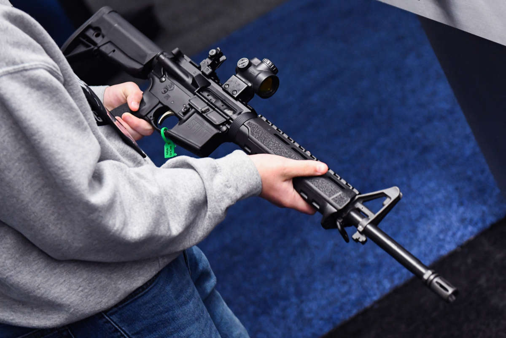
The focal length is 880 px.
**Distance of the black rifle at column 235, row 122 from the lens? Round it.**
5 ft, roughly.

